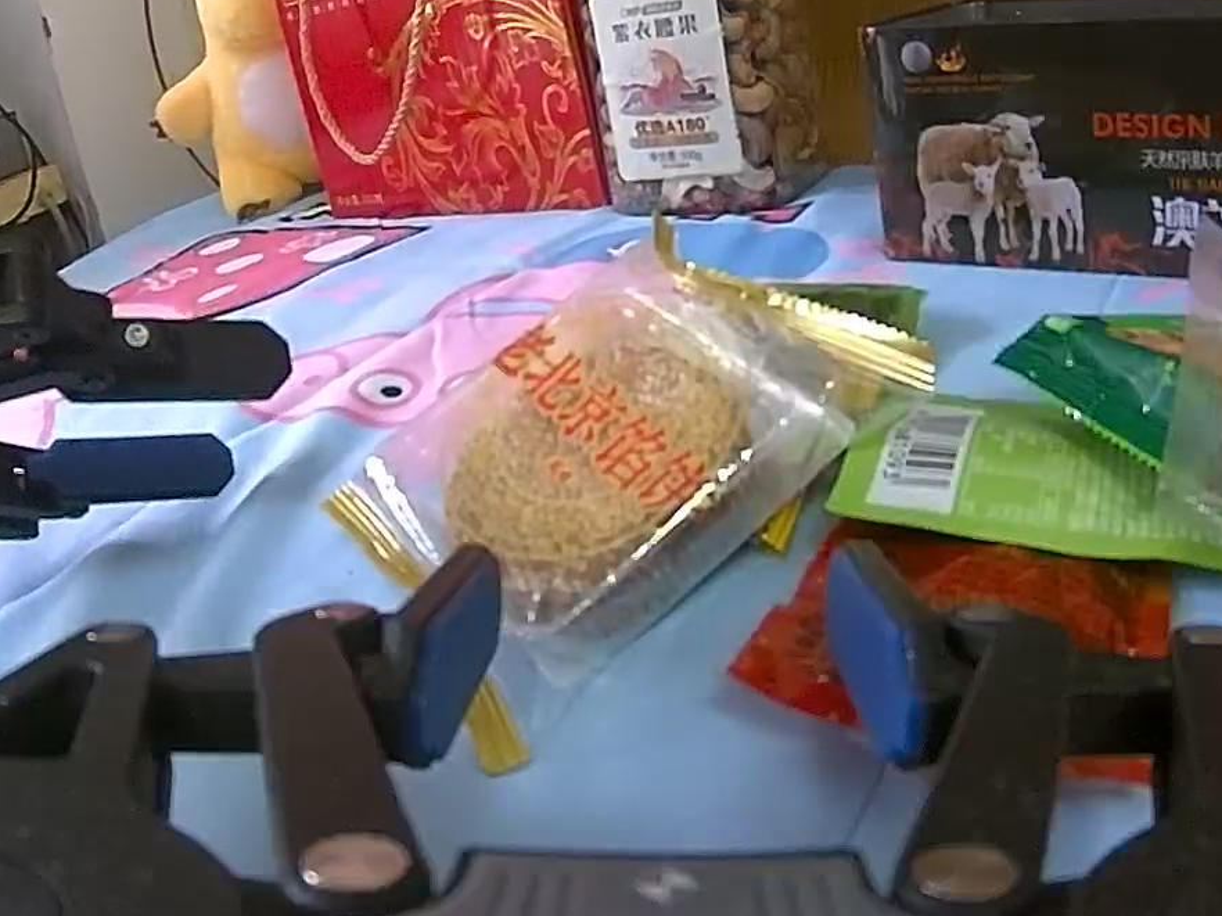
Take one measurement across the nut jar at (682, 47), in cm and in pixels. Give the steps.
Physical size: about 10.3 cm
Edges: (592, 59), (805, 32)
Size in pixels = sqrt((805 - 592)^2 + (59 - 32)^2) = 215 px
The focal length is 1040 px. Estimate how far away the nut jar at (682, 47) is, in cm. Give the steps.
Distance from the camera = focal length * physical size / size in pixels = 1040 * 10.3 / 215 = 49.8 cm
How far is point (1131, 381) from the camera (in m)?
0.20
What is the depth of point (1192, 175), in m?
0.30
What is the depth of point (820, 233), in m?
0.42
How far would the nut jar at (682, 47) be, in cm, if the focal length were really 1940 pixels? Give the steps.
Distance from the camera = focal length * physical size / size in pixels = 1940 * 10.3 / 215 = 92.9 cm
